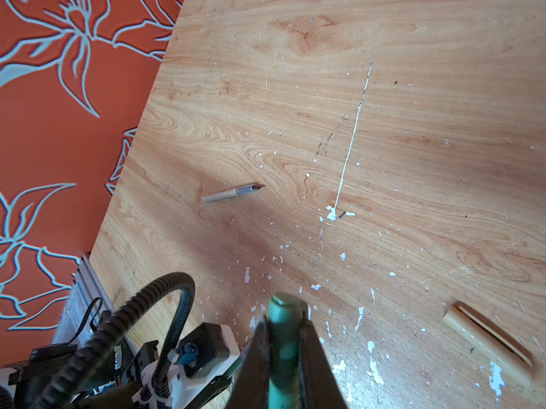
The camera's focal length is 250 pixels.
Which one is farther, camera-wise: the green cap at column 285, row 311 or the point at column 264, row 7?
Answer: The point at column 264, row 7.
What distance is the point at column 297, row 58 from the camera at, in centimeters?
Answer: 34.8 centimeters.
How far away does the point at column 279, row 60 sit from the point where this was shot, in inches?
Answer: 14.6 inches.
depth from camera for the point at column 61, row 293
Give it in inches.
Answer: 26.5 inches.
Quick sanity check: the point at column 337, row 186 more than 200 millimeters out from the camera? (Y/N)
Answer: Y.
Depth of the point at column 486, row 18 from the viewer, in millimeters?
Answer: 215 millimeters.
